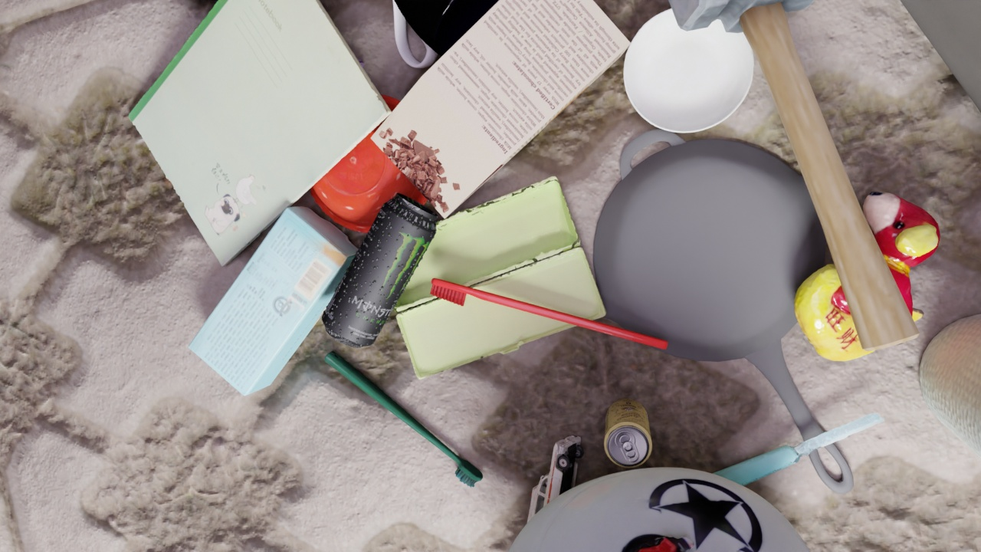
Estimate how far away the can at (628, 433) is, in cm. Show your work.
Edge pixels: (628, 398), (628, 468)
True size across the line of sight ≈ 5.9 cm
Apparent size = 468 - 398 = 70 px
Focal length ≈ 700 px
Depth = focal length · true size / apparent size = 700 · 5.9 / 70 = 59.0 cm
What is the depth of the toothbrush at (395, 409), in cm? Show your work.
Edge pixels: (329, 352), (477, 481)
True size across the line of sight ≈ 18.8 cm
Apparent size = √((477 - 329)² + (481 - 352)²) = 196 px
Depth = focal length · true size / apparent size = 700 · 18.8 / 196 = 67.1 cm
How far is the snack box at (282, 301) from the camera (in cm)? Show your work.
Edge pixels: (331, 223), (223, 378)
True size across the line of sight ≈ 17.9 cm
Apparent size = √((331 - 223)² + (378 - 223)²) = 189 px
Depth = focal length · true size / apparent size = 700 · 17.9 / 189 = 66.3 cm
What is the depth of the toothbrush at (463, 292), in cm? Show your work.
Edge pixels: (431, 286), (665, 349)
True size across the line of sight ≈ 21.2 cm
Apparent size = √((665 - 431)² + (349 - 286)²) = 242 px
Depth = focal length · true size / apparent size = 700 · 21.2 / 242 = 61.3 cm
